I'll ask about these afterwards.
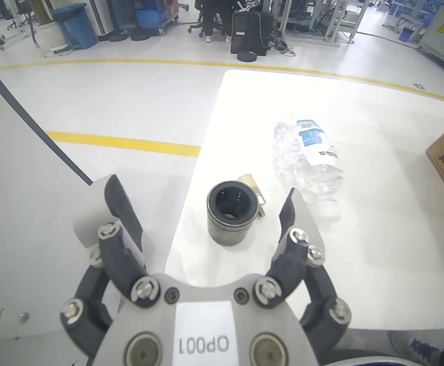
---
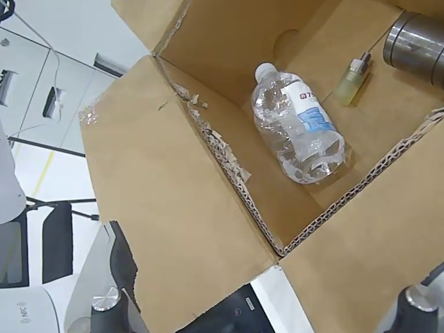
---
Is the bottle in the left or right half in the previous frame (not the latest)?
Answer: right
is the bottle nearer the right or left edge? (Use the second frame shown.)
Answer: right
